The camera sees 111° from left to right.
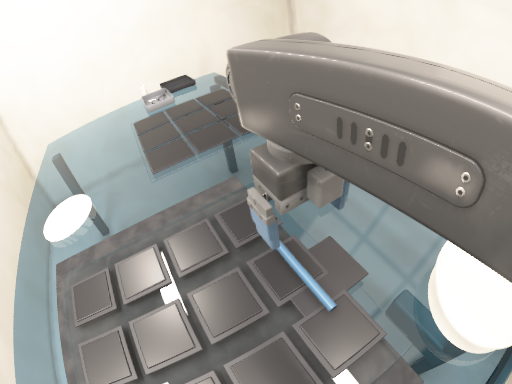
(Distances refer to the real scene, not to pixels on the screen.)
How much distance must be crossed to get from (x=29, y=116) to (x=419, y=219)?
7.725 feet

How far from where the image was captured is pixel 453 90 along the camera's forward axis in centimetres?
6.4

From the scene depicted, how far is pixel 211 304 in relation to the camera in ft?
1.371

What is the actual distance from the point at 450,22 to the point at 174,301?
1.804m

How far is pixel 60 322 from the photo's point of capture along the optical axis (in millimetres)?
411

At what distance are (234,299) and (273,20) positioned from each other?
96.25 inches

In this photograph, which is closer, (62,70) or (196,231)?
(196,231)

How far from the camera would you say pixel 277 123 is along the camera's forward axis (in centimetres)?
15.6

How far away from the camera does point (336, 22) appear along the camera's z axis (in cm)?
176.4

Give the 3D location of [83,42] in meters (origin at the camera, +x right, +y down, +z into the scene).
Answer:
(-1.258, -1.090, 1.433)

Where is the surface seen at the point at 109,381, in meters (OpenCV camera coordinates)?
(-0.244, 0.315, 0.315)

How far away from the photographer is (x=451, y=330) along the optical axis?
0.302m

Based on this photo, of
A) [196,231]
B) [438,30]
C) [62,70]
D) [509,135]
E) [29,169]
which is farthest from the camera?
[29,169]

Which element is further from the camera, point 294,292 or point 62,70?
point 62,70

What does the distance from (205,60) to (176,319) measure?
83.71 inches

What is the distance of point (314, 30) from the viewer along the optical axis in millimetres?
2019

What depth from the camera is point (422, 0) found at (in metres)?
1.072

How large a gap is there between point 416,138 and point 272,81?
0.085 m

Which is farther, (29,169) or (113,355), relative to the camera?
(29,169)

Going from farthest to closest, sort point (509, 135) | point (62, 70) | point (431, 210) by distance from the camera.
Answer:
point (62, 70) → point (431, 210) → point (509, 135)

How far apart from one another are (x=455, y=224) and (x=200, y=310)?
1.360 feet

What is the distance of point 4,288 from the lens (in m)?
0.863

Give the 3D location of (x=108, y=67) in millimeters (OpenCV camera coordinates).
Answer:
(-1121, -947, 1649)
